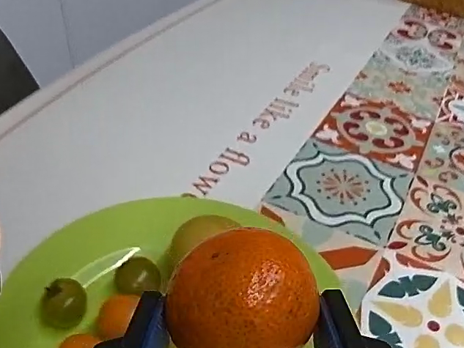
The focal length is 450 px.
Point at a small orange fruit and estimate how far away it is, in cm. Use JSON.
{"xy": [240, 299], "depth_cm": 10.4}
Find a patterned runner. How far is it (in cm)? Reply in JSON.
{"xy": [448, 190], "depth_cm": 35.0}
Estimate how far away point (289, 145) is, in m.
0.394
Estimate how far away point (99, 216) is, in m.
0.300
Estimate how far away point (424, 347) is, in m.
0.247
